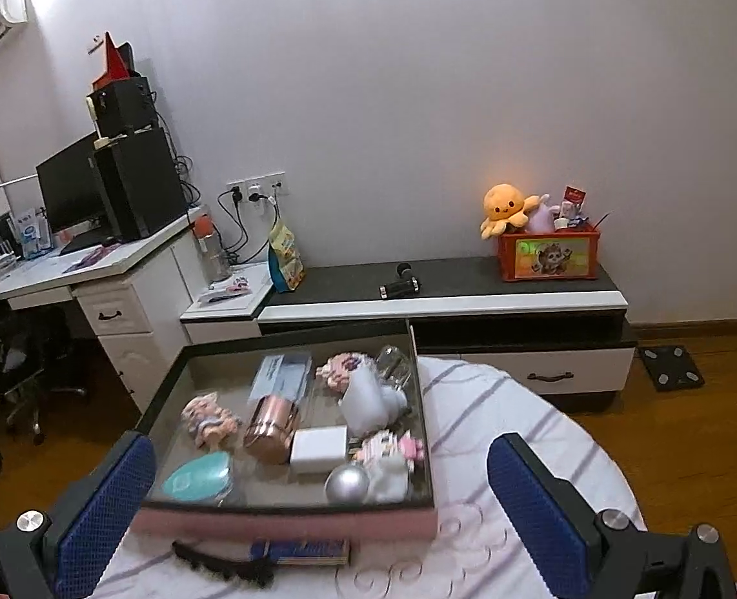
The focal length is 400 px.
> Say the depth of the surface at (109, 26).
Around 112 cm
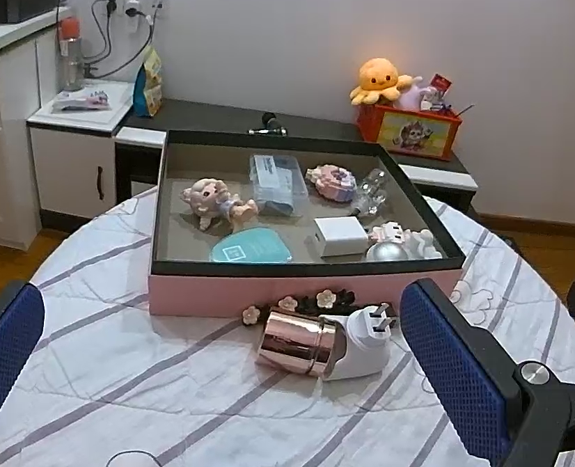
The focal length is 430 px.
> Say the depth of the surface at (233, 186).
Around 51 cm
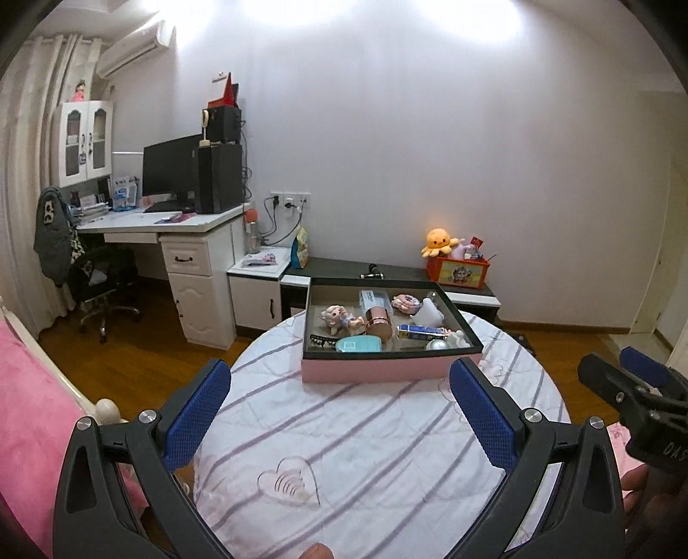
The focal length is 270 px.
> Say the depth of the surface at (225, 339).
Around 138 cm
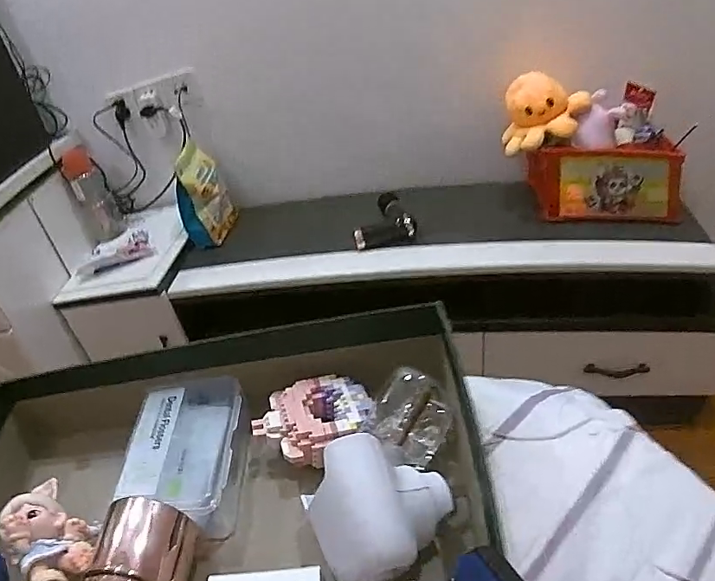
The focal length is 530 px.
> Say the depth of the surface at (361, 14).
Around 108 cm
